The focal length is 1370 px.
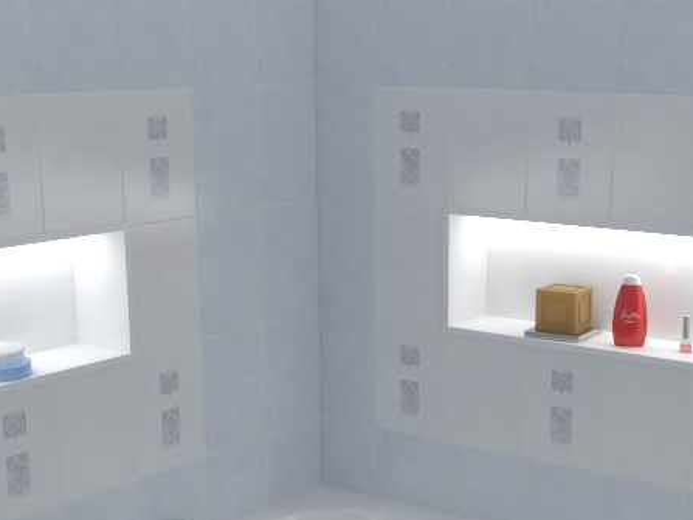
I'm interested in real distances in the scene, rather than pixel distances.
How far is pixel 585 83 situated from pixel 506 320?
30.2 inches

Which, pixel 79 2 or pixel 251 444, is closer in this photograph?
pixel 79 2

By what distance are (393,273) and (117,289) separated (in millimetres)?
828

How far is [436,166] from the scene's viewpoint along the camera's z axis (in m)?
3.83

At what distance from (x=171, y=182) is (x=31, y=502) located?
0.89 m

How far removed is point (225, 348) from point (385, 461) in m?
0.62

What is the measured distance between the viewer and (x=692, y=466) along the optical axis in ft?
11.3

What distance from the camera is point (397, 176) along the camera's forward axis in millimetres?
3916

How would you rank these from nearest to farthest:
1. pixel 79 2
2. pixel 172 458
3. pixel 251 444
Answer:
pixel 79 2
pixel 172 458
pixel 251 444

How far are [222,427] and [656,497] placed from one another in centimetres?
122

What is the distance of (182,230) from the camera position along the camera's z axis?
3.68m

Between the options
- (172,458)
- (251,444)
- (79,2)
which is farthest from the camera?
(251,444)

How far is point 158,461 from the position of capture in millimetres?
3683

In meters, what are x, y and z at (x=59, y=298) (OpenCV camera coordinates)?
(-0.74, 0.10, 3.62)

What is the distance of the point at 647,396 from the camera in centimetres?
351

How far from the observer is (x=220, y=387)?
3.85 m

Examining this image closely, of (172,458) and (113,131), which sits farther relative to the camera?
(172,458)

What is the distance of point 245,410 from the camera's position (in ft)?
12.9

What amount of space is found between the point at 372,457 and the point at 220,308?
2.25ft

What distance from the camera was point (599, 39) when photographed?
3472 millimetres

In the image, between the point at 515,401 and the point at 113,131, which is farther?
the point at 515,401

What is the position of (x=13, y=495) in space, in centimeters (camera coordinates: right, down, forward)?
(-80, 56, 331)

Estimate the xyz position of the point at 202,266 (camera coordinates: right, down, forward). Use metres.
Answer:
(-0.39, 0.02, 3.75)
